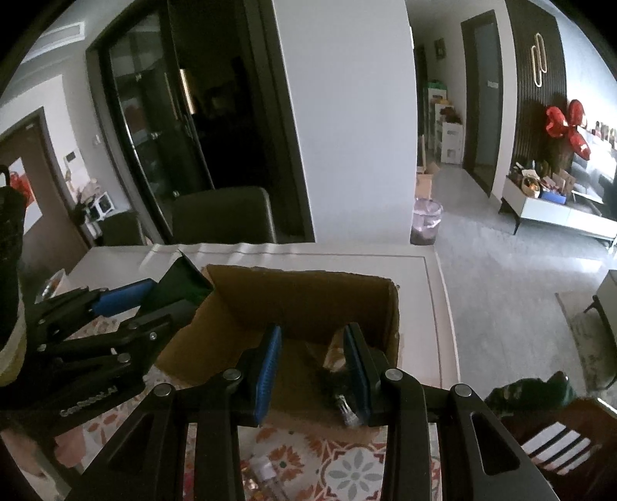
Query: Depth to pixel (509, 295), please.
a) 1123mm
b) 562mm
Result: a)
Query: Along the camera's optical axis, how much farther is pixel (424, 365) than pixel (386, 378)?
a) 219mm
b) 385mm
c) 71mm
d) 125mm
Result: a)
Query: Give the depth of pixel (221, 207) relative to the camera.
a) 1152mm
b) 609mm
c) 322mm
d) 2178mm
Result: b)
